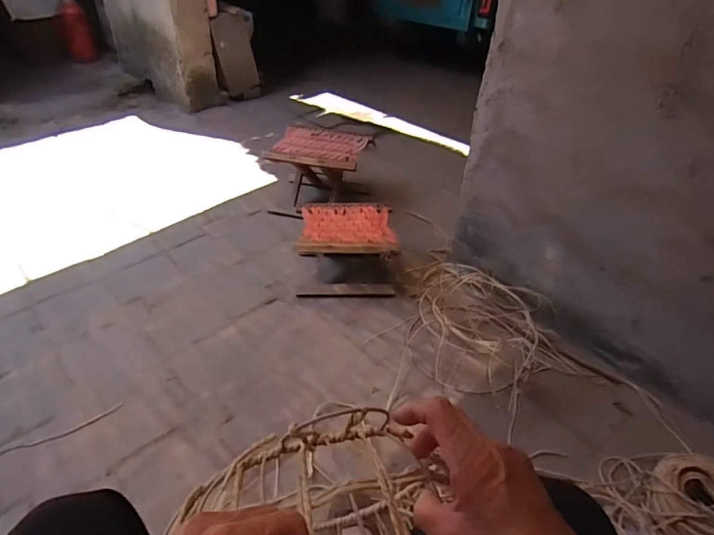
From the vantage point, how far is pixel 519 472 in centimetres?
31.0

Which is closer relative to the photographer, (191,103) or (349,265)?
(349,265)

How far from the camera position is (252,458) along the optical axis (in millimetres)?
364

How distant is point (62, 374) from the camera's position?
3.782 ft

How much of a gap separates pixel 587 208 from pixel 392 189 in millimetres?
783

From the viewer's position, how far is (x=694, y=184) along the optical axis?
991 mm

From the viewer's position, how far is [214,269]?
151.7 centimetres

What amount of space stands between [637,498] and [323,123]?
2062 millimetres

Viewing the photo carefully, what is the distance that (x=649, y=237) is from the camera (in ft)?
3.577

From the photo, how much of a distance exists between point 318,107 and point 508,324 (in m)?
1.859

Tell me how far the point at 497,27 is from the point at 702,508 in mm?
1034

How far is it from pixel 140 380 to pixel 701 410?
51.73 inches

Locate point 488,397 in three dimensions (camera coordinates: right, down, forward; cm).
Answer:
(31.1, 31.5, 120.0)

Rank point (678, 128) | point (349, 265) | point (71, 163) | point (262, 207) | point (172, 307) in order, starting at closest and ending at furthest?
point (678, 128) → point (172, 307) → point (349, 265) → point (262, 207) → point (71, 163)

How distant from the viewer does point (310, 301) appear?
4.717 ft

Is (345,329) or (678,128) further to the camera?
(345,329)

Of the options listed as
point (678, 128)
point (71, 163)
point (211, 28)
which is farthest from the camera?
point (211, 28)

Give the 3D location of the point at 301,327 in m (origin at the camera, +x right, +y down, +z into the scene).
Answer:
(-0.156, 0.166, 1.320)

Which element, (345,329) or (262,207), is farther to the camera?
(262,207)

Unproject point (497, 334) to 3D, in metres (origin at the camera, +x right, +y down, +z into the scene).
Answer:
(0.372, 0.182, 1.341)

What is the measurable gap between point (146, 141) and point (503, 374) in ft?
6.565

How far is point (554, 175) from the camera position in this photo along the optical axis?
1.172 m

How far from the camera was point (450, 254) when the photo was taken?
158.2cm
